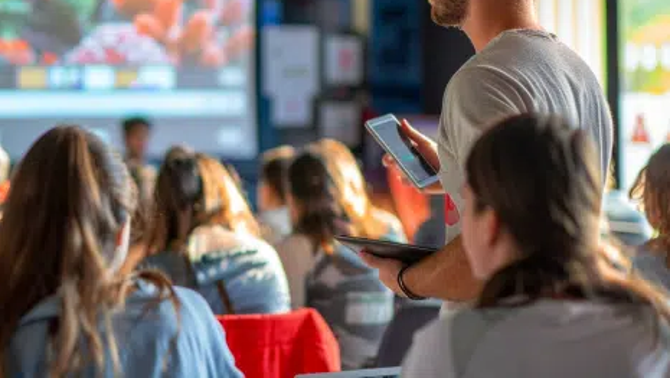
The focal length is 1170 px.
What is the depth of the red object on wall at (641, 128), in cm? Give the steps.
Endpoints: (640, 113), (640, 144)
True span ≈ 15.1 cm
Apparent span = 144 - 113 = 31 px
Depth = focal length × true span / apparent span = 1170 × 15.1 / 31 = 569.9 cm
